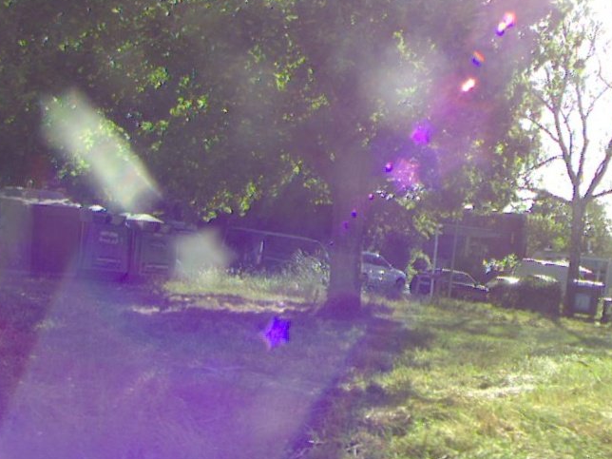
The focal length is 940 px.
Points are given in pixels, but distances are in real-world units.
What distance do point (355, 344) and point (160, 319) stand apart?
2.60 metres

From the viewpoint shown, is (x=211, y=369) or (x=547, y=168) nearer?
(x=211, y=369)

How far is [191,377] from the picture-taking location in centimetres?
711

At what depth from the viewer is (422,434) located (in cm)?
615

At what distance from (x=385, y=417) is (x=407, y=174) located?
10551mm

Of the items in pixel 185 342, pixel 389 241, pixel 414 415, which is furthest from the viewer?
pixel 389 241

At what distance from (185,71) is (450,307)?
1518 centimetres

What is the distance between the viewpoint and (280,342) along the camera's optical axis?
1154 cm

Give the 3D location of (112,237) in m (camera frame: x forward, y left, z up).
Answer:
(20.38, 4.20, -0.18)

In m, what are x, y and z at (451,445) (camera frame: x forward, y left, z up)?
(6.08, -0.95, -1.36)

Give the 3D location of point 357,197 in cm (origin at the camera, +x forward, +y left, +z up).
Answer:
(1573, -87, 51)

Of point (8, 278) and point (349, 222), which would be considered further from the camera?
point (8, 278)

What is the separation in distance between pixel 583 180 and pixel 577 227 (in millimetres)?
4032

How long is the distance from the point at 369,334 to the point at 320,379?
17.7 feet

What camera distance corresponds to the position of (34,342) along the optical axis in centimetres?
904

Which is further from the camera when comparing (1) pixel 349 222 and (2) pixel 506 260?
(2) pixel 506 260

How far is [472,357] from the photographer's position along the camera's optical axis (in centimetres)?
1231

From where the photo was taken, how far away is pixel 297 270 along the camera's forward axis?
2550cm

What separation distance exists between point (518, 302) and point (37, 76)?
23205 millimetres

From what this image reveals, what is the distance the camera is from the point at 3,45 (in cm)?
1416

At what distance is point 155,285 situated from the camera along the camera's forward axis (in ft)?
64.1

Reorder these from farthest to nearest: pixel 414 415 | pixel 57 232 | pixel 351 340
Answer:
pixel 57 232 → pixel 351 340 → pixel 414 415

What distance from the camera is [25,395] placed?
645cm
